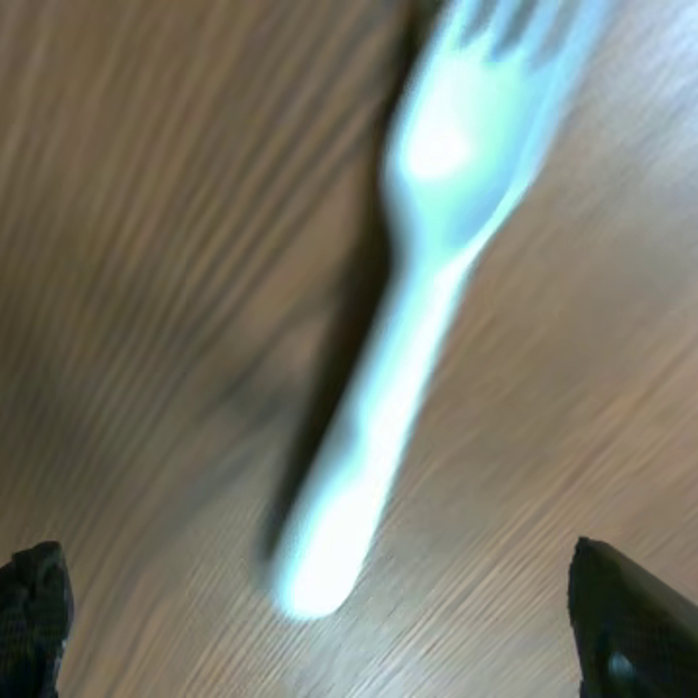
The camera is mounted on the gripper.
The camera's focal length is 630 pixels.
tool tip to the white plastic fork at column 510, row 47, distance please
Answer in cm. 9.0
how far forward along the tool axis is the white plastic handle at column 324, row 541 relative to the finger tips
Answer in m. 0.043
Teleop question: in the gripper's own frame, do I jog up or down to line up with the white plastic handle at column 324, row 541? down
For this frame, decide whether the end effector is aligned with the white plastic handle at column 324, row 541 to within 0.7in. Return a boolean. False
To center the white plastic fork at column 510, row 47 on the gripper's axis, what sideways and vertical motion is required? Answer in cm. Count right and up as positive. 3.3, 7.3
